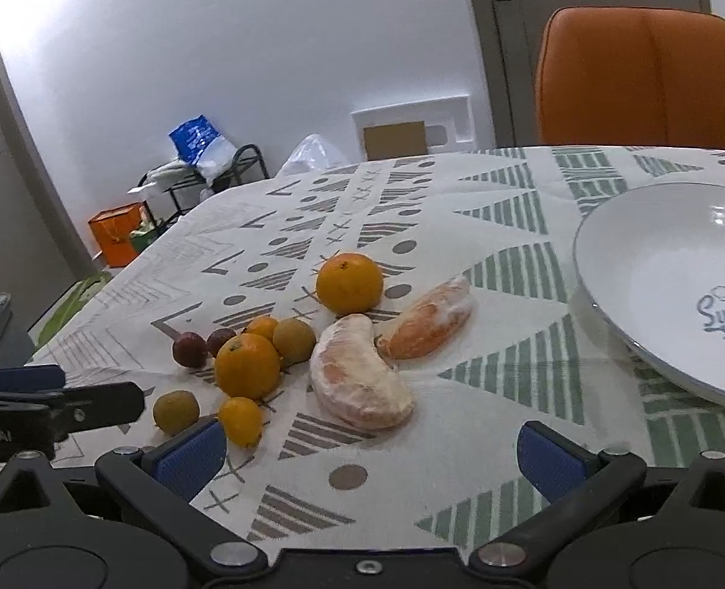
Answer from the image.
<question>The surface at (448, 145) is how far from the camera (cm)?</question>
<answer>163.0 centimeters</answer>
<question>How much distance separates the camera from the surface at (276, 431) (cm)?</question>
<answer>23.0 centimeters</answer>
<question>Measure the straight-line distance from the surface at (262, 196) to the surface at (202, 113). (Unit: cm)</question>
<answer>161.0 centimeters</answer>
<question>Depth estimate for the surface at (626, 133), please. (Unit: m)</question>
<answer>0.592 meters</answer>
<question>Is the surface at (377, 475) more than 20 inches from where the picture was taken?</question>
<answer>no</answer>
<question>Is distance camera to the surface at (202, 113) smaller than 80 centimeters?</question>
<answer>no</answer>
